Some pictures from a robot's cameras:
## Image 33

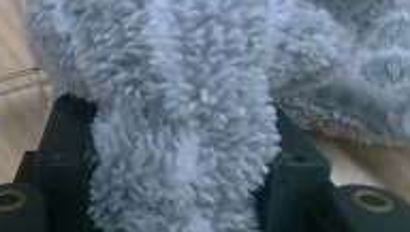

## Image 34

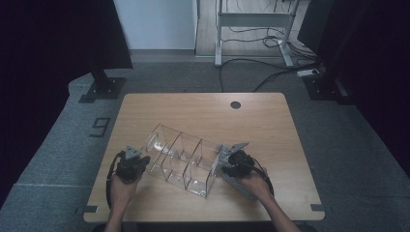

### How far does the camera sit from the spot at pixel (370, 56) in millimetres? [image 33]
Roughly 120 mm

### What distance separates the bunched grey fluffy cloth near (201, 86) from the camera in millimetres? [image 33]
Roughly 79 mm

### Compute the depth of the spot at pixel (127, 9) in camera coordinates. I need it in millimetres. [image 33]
Roughly 79 mm

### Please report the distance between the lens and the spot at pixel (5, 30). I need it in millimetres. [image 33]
Roughly 134 mm

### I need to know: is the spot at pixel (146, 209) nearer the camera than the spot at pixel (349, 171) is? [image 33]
Yes

